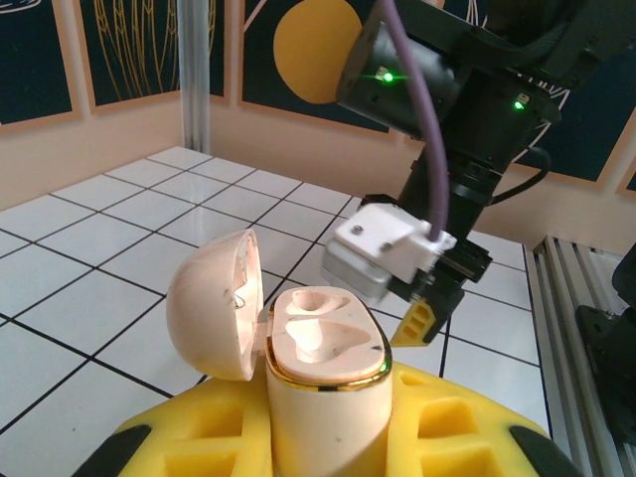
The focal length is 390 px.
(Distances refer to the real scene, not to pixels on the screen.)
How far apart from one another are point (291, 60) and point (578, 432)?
69.7cm

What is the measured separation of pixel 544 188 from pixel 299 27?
51.2cm

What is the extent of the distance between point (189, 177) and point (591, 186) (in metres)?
0.684

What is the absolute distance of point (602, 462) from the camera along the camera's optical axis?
33.2 centimetres

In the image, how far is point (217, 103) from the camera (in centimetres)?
82.4

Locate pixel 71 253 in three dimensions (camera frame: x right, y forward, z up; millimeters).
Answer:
(-298, 474, -16)

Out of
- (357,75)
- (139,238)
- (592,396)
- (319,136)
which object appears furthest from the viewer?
(319,136)

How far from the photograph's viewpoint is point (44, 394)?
1.035 feet

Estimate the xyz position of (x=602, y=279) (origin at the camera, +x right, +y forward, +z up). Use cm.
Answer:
(43.2, 58.7, -5.9)

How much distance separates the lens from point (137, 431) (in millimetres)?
64

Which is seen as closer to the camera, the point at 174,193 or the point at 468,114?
the point at 468,114

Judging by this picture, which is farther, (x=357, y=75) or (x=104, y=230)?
(x=104, y=230)

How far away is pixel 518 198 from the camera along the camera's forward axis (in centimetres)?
68.6

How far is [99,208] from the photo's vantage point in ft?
1.883

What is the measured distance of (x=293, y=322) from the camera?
0.257 feet

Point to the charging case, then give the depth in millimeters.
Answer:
[323,397], 61 millimeters

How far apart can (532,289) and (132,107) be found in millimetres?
717

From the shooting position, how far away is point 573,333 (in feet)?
1.542
